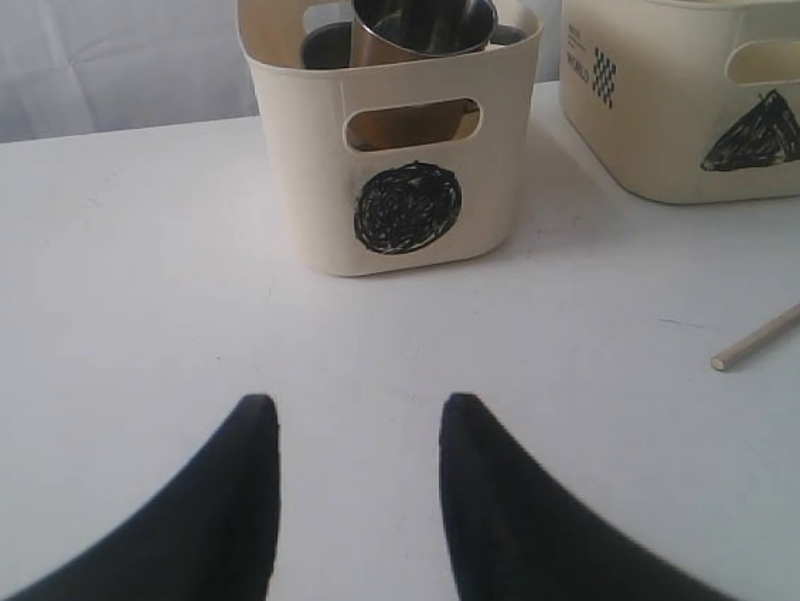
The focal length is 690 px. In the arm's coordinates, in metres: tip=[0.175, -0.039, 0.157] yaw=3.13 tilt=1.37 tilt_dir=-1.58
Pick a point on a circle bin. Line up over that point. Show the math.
Circle bin: pixel (387, 133)
Spot straight below the gripper: below the picture
Error right in the picture ≈ 0.020 m
Error up in the picture ≈ 0.294 m
Picture right, in the arm's axes = (cos(yaw), sin(yaw)) = (cos(3.13), sin(3.13)) = (-1.000, 0.012)
Picture up, in the arm's axes = (-sin(yaw), cos(yaw)) = (-0.012, -1.000)
Move = error right × picture right + error up × picture up = 0.020 × (-1.000, 0.012) + 0.294 × (-0.012, -1.000) = (-0.024, -0.294) m
New position = tip + move = (0.175, -0.039) + (-0.024, -0.294) = (0.151, -0.333) m
Distance to move = √((-0.024)² + (-0.294)²) = 0.295 m
Lined up already (within 0.02 m)? 0.295 ≥ 0.02, so no
